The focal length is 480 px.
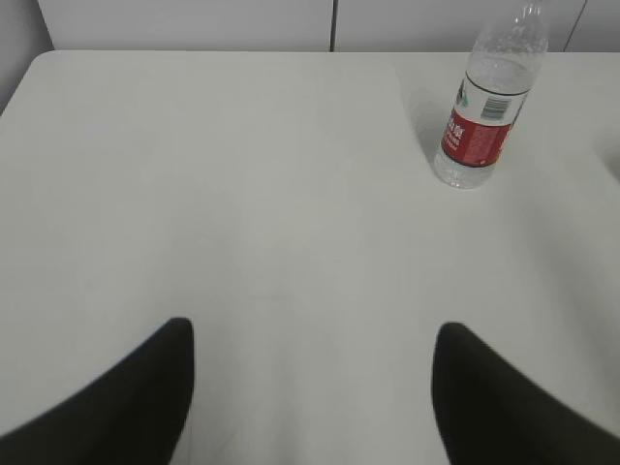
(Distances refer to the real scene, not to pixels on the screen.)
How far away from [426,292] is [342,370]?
0.350ft

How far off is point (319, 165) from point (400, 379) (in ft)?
0.828

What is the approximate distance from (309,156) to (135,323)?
0.848 ft

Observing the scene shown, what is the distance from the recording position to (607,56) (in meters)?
0.727

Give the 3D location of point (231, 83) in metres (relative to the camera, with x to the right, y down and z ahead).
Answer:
(-0.104, -0.175, 0.633)

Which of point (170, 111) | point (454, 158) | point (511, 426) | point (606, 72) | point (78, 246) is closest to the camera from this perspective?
point (511, 426)

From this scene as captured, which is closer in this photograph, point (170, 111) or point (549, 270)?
point (549, 270)

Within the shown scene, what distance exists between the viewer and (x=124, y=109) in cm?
57.9

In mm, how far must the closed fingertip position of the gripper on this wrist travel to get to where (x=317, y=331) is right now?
272

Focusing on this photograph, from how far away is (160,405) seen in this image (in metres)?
0.096

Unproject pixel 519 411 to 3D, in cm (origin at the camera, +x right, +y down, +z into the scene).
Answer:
(3.5, 3.2, 8.0)

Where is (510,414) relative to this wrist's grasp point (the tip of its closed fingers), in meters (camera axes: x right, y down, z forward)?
(0.031, -0.002, -0.040)

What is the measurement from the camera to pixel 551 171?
21.16 inches

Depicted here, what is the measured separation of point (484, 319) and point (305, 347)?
15.2cm

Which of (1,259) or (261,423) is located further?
(1,259)

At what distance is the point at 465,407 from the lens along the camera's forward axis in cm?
10.0

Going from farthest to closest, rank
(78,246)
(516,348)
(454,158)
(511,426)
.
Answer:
(454,158) > (78,246) > (516,348) > (511,426)

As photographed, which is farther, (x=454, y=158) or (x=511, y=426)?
(x=454, y=158)

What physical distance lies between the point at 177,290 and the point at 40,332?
0.106 m

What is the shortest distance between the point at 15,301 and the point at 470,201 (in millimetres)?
429

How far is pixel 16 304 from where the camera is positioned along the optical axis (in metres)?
0.389

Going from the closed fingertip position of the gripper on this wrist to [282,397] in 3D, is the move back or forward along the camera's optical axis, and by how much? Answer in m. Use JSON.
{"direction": "forward", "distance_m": 0.229}

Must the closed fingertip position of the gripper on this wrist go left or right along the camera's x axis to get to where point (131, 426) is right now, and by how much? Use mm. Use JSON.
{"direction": "left", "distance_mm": 33}

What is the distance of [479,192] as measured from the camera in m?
0.509

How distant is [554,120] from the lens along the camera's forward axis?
60.6 cm

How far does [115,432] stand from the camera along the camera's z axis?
76 mm

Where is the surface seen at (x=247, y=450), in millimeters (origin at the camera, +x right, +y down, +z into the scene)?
(-42, 158, 323)
